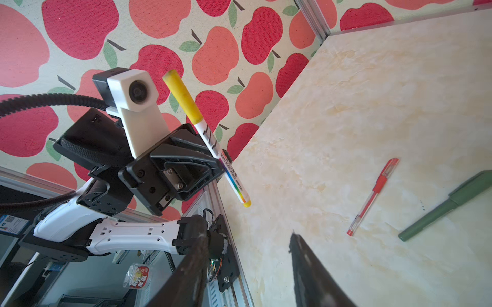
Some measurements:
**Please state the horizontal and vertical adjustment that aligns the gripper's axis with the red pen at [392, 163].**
257 mm right, then 72 mm down

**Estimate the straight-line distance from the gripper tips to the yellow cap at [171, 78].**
109 mm

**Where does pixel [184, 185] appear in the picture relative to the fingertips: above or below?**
above

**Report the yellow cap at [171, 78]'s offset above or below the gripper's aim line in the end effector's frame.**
75 mm up

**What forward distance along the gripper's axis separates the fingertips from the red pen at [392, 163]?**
203 mm

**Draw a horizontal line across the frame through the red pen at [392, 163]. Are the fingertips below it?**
yes

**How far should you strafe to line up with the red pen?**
257 mm right

